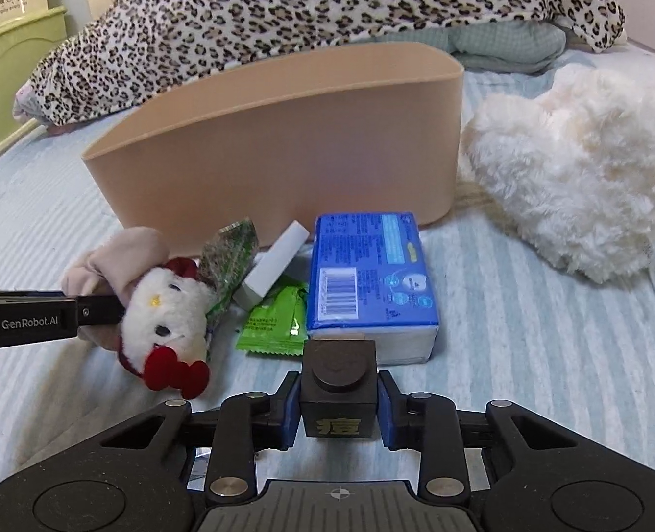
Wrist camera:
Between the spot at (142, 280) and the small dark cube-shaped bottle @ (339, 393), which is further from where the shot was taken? The spot at (142, 280).
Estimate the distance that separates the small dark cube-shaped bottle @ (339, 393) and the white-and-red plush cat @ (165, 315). 10.9 cm.
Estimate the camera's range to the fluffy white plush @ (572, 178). 19.2 cm.
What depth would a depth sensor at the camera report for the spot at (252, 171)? 23.0 cm.
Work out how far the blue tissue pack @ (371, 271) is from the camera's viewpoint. 20.2 cm.
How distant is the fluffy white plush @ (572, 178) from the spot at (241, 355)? 23.8 cm.
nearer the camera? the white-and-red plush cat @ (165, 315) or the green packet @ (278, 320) The white-and-red plush cat.
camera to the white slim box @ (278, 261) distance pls 23.0 cm.
